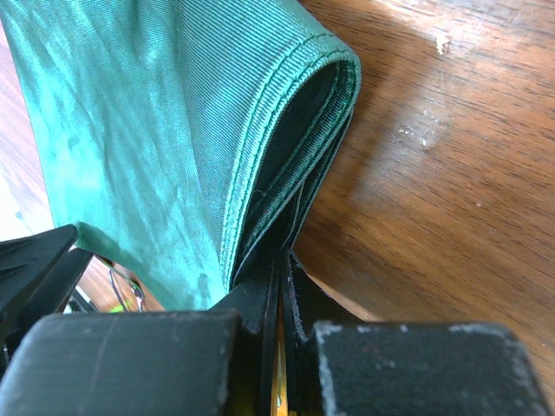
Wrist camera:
How far sideways must you move the gripper to be aligned with the cloth at x=153, y=190? Tell me briefly.
77 millimeters to the left to line up with the cloth at x=153, y=190.
Distance from the jaw tips to the cloth at x=153, y=190 along the approach axis? Tell me briefly.
58 millimeters or so.
